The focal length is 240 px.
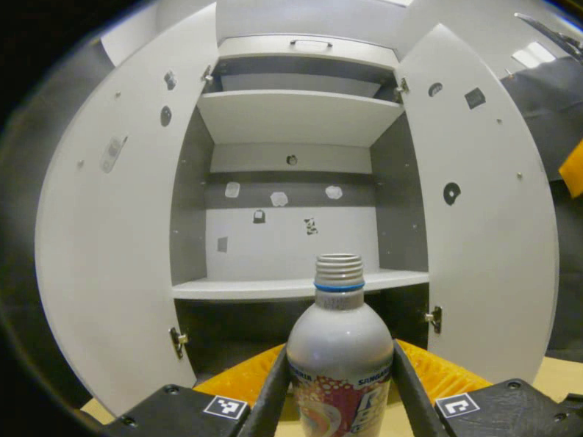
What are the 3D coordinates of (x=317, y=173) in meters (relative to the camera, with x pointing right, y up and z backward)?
(0.071, 0.144, -0.649)

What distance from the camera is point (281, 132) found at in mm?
602

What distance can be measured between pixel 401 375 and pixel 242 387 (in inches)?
3.12

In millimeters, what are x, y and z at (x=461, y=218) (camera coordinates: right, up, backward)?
(245, 5, -279)

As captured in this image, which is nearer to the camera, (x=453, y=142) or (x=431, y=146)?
(x=453, y=142)

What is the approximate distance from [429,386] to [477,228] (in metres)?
0.276

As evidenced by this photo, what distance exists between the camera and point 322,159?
2.168 feet

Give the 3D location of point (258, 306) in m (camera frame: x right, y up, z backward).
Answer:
(-0.091, -0.244, -0.545)

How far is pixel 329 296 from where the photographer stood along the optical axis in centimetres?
10.5

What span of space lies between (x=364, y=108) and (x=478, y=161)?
1.047 feet

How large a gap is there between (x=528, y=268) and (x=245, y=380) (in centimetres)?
29.0

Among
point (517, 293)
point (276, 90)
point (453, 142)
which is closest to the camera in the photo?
point (517, 293)

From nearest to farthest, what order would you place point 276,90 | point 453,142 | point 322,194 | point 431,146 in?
point 453,142
point 431,146
point 276,90
point 322,194

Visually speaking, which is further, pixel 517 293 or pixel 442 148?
pixel 442 148

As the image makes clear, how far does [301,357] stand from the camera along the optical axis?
9.4 cm

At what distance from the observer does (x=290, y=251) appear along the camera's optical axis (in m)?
0.596

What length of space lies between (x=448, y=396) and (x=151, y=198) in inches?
14.07

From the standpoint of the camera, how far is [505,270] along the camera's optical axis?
7.33 inches

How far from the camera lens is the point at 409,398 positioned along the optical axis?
6.3 centimetres

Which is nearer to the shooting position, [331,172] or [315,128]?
[315,128]

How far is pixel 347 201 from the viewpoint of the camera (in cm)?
63.8

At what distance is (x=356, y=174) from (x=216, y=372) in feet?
2.174

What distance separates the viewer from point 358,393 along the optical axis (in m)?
0.079
